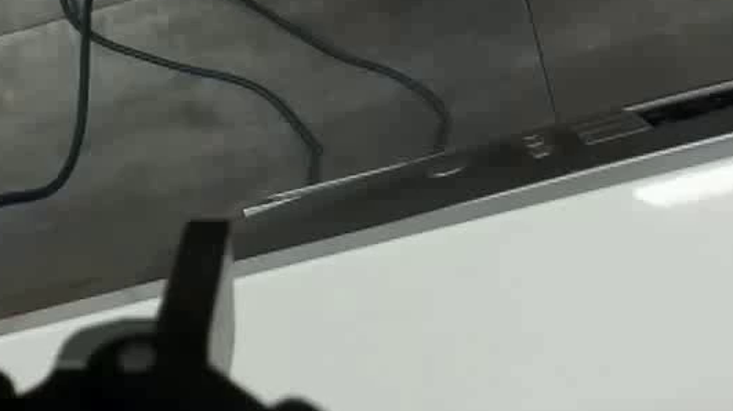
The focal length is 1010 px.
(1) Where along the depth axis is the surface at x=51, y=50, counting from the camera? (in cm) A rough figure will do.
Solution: 126 cm.
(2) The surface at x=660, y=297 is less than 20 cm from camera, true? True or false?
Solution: False.
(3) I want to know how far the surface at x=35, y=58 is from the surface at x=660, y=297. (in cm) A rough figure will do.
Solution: 106 cm.
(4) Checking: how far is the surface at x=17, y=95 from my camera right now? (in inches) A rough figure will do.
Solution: 50 in.
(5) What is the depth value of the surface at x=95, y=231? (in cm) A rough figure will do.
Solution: 129 cm.
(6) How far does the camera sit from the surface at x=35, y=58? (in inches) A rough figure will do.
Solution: 50 in.
